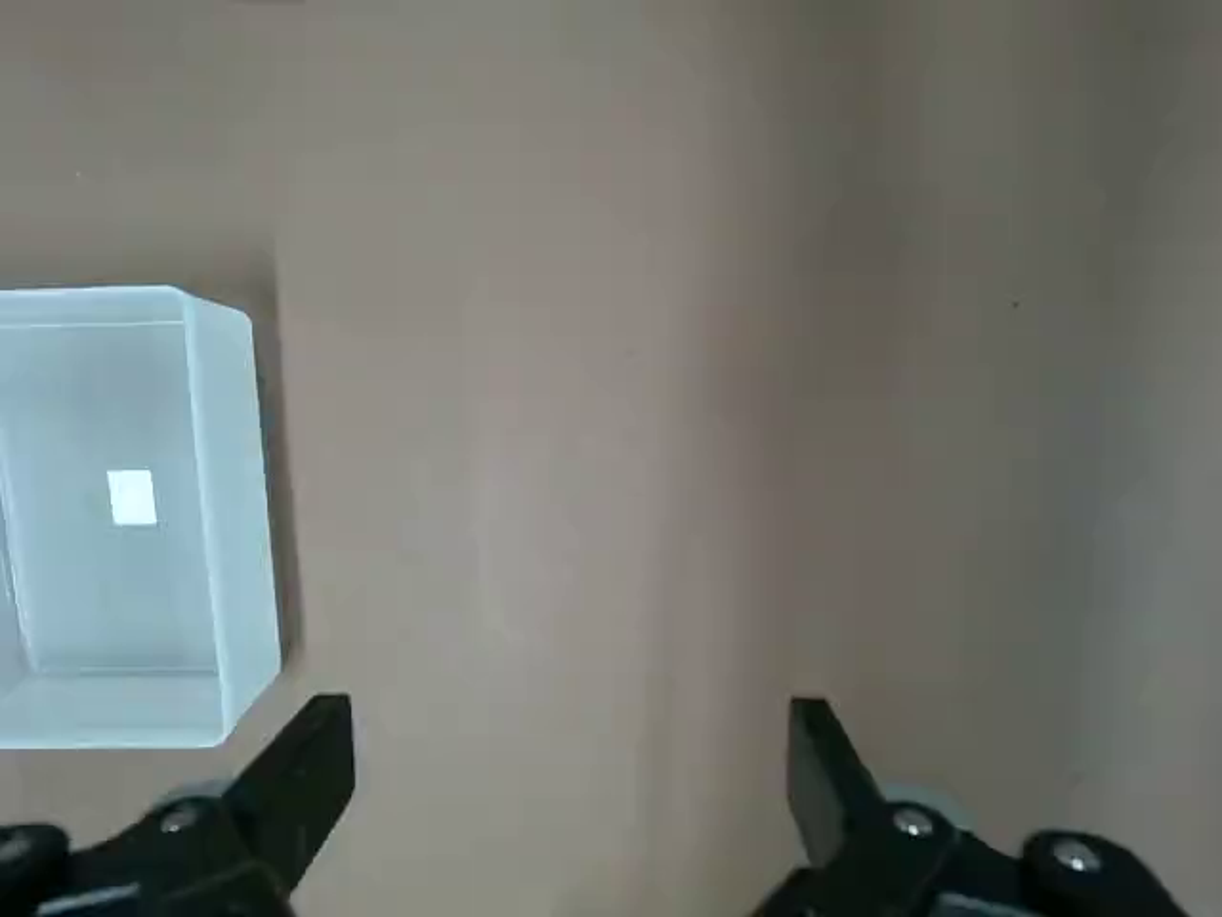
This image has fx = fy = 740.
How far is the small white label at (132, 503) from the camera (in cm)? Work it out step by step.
Real span ≈ 4.6 cm
Edges: (129, 470), (135, 525)
Span in pixels = √((135 − 129)² + (525 − 470)²) = 55 px
Distance = focal length × real span ÷ span in pixels = 740 × 4.6 ÷ 55 = 61.9 cm
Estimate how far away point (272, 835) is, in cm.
11.0
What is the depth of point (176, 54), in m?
0.565
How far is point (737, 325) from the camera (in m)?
0.581
